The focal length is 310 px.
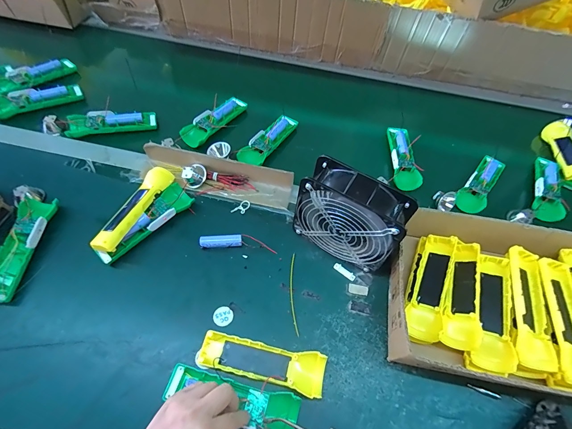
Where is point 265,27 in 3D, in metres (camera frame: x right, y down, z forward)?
(-0.053, -0.479, 0.783)

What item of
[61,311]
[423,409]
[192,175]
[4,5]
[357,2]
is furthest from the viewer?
[4,5]

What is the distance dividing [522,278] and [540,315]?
2.17 inches

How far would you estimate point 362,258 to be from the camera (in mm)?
463

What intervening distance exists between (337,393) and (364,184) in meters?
0.277

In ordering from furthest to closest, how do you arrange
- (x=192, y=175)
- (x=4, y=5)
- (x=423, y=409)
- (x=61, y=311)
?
(x=4, y=5) > (x=192, y=175) > (x=61, y=311) > (x=423, y=409)

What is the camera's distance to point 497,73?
2.538 feet

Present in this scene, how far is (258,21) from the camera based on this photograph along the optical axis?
77.5 cm

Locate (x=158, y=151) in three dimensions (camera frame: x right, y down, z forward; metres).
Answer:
(-0.237, -0.117, 0.570)

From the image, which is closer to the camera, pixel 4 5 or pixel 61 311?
pixel 61 311

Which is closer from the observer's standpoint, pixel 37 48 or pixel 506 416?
pixel 506 416

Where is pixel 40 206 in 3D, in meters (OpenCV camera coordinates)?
(-0.395, -0.013, 0.493)

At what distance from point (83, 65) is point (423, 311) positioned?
3.672 feet

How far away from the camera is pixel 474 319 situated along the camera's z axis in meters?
0.409

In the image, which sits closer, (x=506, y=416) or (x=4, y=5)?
(x=506, y=416)

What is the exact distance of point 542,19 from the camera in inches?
29.81

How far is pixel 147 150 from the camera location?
22.35 inches

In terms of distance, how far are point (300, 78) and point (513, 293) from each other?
757mm

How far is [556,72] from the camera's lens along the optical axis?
75.0cm

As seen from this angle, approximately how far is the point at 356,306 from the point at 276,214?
203mm

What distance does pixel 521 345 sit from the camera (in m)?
0.393

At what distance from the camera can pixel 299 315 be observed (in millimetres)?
452

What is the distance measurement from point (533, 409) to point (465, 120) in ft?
2.497
